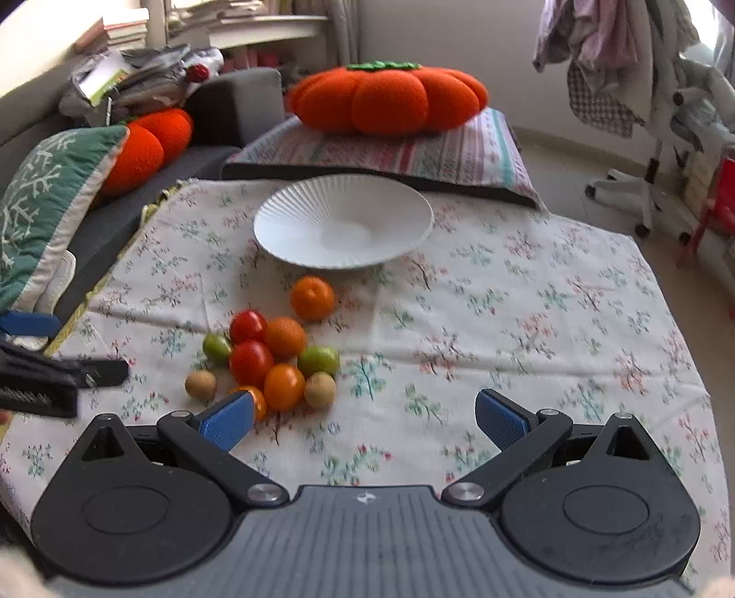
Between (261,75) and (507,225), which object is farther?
(261,75)

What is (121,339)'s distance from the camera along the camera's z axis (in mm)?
315

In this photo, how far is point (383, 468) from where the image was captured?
225 mm

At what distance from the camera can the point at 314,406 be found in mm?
256

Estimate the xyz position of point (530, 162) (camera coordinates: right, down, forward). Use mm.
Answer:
(852, -772, 1492)

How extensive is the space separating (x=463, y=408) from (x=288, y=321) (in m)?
0.17

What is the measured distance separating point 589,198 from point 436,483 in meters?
1.51

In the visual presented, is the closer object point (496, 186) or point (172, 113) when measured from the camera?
point (496, 186)

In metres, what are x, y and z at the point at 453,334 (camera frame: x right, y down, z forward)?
(0.083, 0.020, 0.311)

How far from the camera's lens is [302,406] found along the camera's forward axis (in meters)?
0.26

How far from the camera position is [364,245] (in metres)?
0.40

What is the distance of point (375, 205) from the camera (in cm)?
44.0

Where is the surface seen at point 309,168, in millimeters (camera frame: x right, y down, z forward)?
(-91, -234, 518)

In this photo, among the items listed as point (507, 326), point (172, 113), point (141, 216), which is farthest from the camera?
point (172, 113)

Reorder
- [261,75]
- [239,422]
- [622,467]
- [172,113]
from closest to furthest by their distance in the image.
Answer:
[622,467] < [239,422] < [172,113] < [261,75]

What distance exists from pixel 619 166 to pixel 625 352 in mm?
1977

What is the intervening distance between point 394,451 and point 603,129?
134.6 cm

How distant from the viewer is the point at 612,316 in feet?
1.04

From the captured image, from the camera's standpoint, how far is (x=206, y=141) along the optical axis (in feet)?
2.21

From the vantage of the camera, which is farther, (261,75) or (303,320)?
(261,75)

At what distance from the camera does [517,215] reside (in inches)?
17.74

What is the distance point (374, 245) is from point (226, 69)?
165.4cm

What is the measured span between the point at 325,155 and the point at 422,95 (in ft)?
0.61
